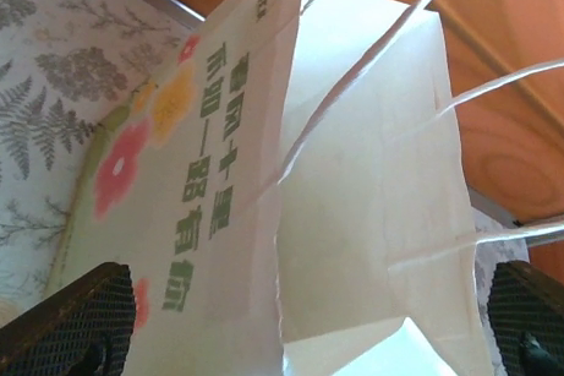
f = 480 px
Input: Could you estimate how far the paper bag at (272, 287) is from the fingertips of the gripper? A rough figure will do.
Output: From the end effector fingertips to the paper bag at (272, 287) it is 47 millimeters.
